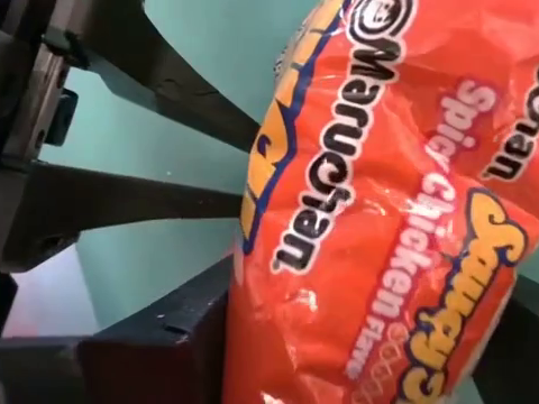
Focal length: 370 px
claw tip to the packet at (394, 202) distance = 2.2in
